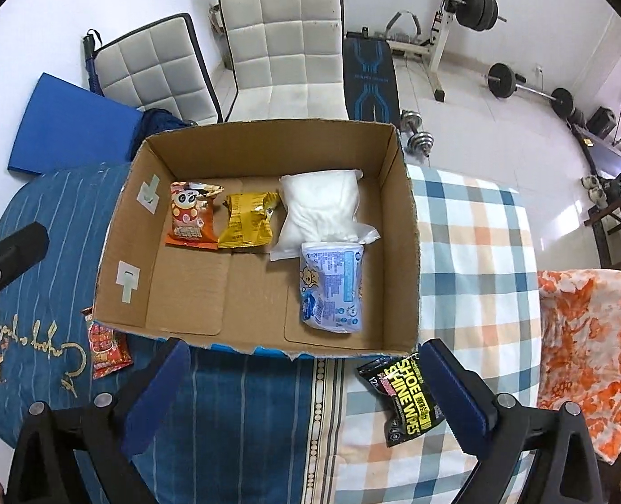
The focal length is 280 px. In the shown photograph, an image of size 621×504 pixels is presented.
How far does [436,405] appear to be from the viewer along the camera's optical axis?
0.272 meters

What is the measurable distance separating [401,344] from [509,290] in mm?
223

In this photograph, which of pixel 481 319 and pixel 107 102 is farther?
pixel 107 102

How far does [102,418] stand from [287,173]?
37.2 centimetres

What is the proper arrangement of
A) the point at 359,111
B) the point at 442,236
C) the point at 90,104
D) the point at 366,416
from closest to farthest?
the point at 366,416 < the point at 442,236 < the point at 90,104 < the point at 359,111

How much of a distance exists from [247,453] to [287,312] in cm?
19.5

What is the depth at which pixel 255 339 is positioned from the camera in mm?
320

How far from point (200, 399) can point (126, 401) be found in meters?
0.290

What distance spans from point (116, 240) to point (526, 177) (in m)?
1.858

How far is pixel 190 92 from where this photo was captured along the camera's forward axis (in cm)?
75.1

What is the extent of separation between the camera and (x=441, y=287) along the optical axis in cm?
33.4

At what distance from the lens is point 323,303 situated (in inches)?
11.07

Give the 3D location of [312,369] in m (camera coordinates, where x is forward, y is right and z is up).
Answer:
(0.310, 0.003, -0.139)

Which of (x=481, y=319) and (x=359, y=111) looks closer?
(x=481, y=319)

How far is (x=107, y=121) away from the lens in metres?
0.617

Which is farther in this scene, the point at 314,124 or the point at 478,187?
the point at 478,187

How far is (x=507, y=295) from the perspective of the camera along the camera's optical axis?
1.067 feet

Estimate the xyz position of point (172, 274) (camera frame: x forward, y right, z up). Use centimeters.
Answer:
(35.0, -19.1, -3.0)

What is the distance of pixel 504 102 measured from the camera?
145.7 cm

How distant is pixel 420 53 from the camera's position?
146.7 cm

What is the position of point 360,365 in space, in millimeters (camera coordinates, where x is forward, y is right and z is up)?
(310, 61, -136)

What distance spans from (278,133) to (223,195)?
0.128 meters

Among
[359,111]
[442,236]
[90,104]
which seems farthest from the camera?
[359,111]
